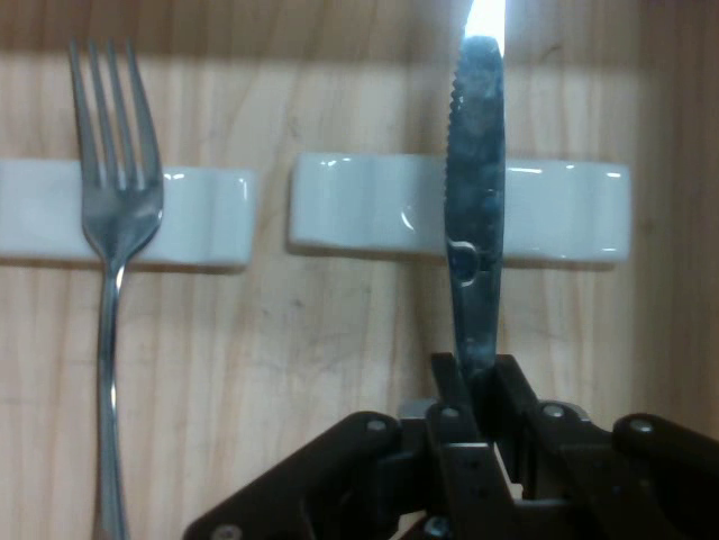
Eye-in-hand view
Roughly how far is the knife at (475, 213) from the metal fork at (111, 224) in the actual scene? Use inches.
I'd say 4.9 inches.
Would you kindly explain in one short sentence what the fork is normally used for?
It is used for picking up and eating food.
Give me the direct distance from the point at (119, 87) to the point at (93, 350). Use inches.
About 3.7 inches apart.
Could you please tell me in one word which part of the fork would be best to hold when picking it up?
Handle
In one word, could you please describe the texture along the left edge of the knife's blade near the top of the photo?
Serrated
